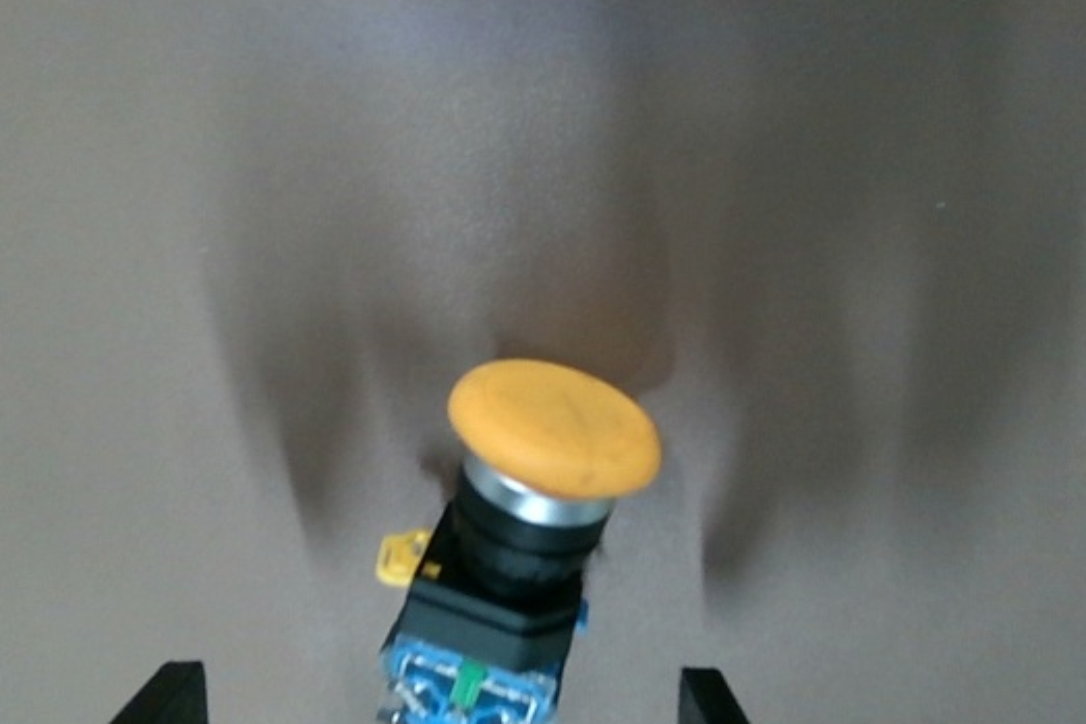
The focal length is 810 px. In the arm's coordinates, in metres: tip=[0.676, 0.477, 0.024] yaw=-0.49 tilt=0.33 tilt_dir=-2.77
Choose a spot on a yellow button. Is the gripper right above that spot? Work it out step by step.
Yellow button: pixel (550, 426)
Going straight down, the gripper lands at: (449, 685)
Error right in the image ≈ 0.020 m
Error up in the image ≈ 0.060 m
Image right, in the arm's axes = (cos(yaw), sin(yaw)) = (cos(-0.49), sin(-0.49)) = (0.882, -0.471)
Image up, in the arm's axes = (-sin(yaw), cos(yaw)) = (0.471, 0.882)
Move = error right × image right + error up × image up = 0.020 × (0.882, -0.471) + 0.060 × (0.471, 0.882) = (0.046, 0.044) m
Target = tip + move = (0.676, 0.477) + (0.046, 0.044) = (0.722, 0.521) m
Length of the move = √(0.046² + 0.044²) = 0.064 m
Lined up (within 0.02 m)? 0.064 ≥ 0.02, so no
